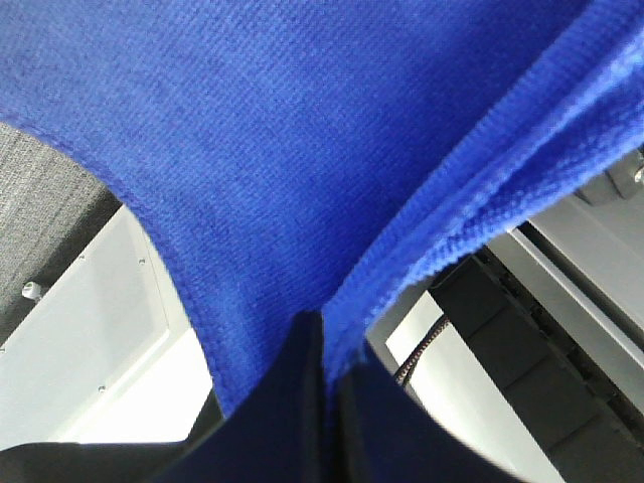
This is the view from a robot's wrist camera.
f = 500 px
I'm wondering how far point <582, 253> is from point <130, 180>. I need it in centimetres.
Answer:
about 24.2 cm
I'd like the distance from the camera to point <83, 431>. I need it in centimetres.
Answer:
about 79.2 cm
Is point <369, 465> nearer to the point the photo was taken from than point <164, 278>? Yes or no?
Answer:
yes
